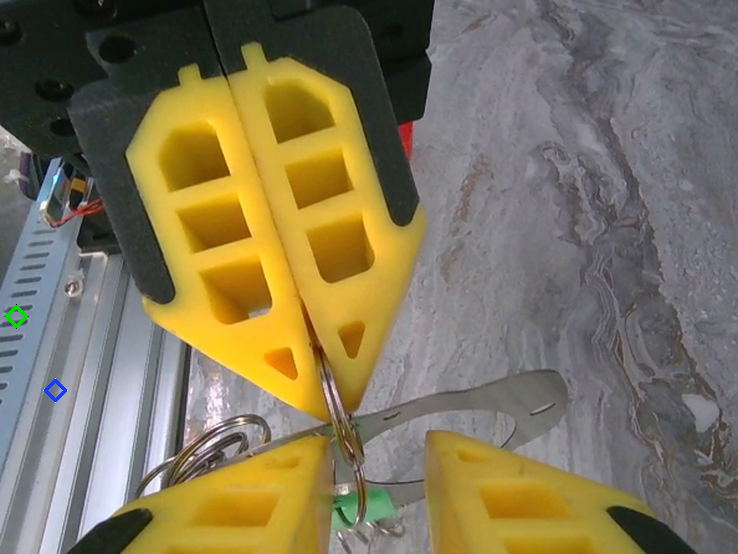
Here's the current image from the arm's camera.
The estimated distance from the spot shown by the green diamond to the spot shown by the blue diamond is 6.8cm.
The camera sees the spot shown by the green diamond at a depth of 32.1cm.
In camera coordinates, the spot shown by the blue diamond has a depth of 29.1cm.
